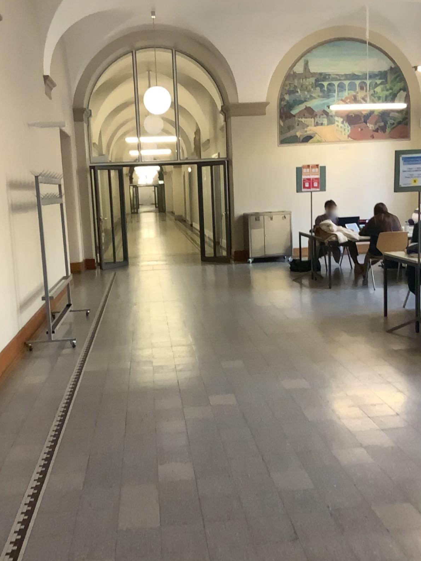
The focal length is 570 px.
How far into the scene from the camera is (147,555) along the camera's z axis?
244cm

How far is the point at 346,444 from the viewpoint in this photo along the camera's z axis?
133 inches

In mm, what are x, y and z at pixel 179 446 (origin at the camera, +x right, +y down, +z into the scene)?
(-187, 987, 3419)

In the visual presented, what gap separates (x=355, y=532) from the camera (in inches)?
101

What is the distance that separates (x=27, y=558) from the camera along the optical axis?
2.45 m

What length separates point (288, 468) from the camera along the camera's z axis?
3.13 metres

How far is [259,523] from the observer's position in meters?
2.64

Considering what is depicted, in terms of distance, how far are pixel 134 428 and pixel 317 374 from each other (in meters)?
1.61

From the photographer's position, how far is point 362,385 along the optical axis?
14.1 ft

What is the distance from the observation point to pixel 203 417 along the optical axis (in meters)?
3.83

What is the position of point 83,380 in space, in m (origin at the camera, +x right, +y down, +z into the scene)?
(-1.03, 0.81, 4.62)

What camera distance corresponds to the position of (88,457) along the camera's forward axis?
3.32 m

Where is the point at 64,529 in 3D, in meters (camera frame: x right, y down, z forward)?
(-0.67, 1.14, 2.64)
